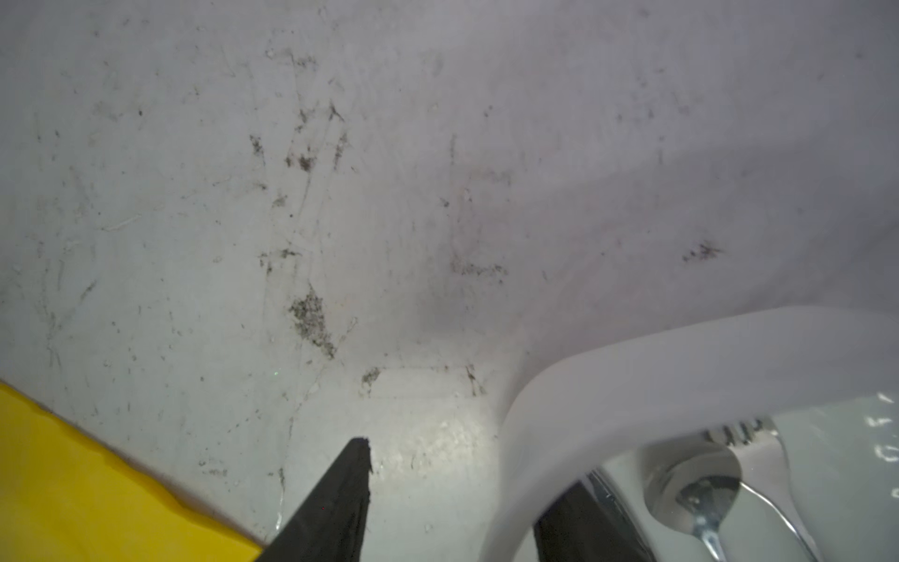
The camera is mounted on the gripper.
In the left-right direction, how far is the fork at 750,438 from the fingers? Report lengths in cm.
right: 11.8 centimeters
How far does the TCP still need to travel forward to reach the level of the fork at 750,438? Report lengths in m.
0.017 meters
